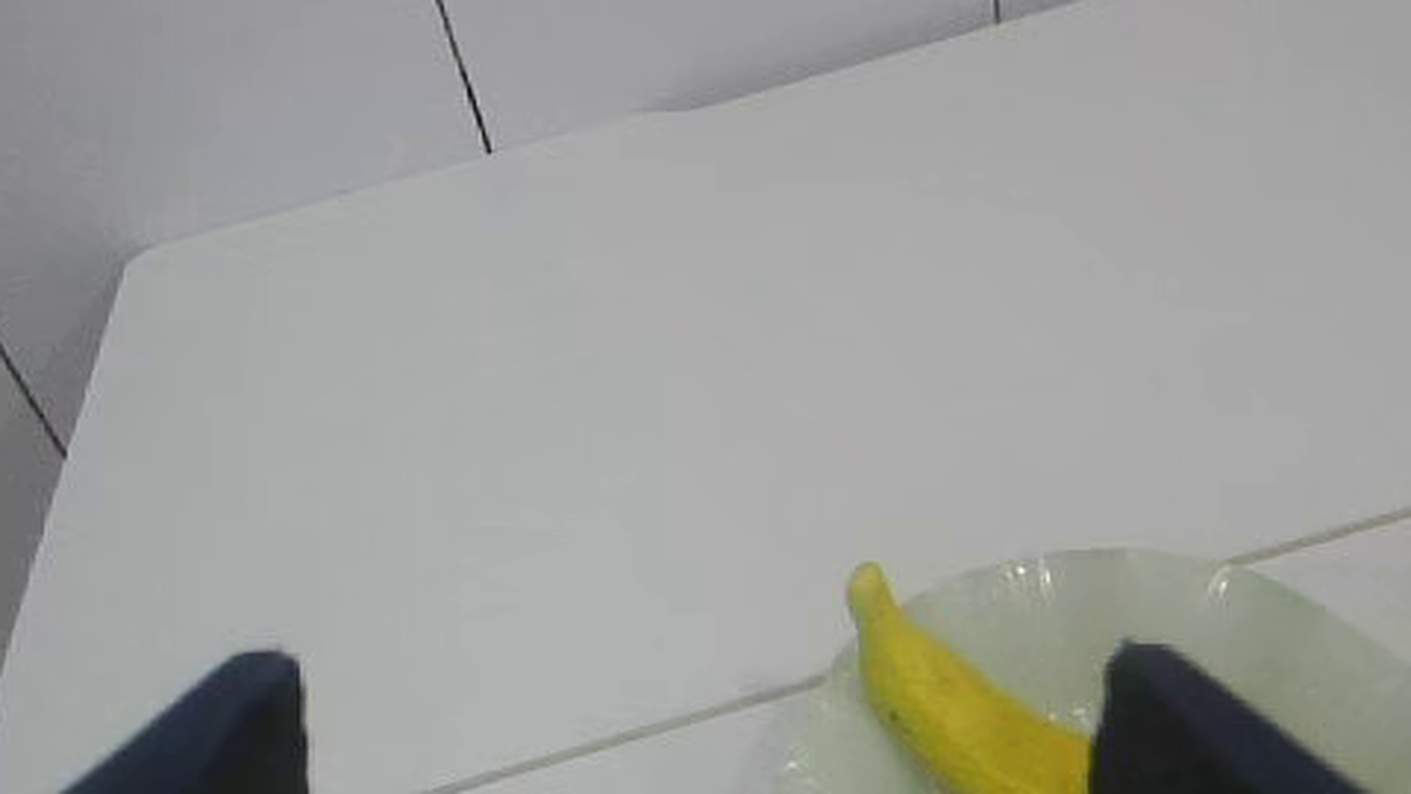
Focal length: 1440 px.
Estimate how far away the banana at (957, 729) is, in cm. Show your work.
Physical span ≈ 3.8 cm
Endpoints: (926, 768), (993, 686)
Span in the image = sqrt((993 - 926)^2 + (768 - 686)^2) = 106 px
Depth = focal length * physical span / span in the image = 1440 * 3.8 / 106 = 51.6 cm
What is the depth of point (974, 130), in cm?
96.1
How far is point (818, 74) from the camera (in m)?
1.10
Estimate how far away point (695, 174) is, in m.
1.00
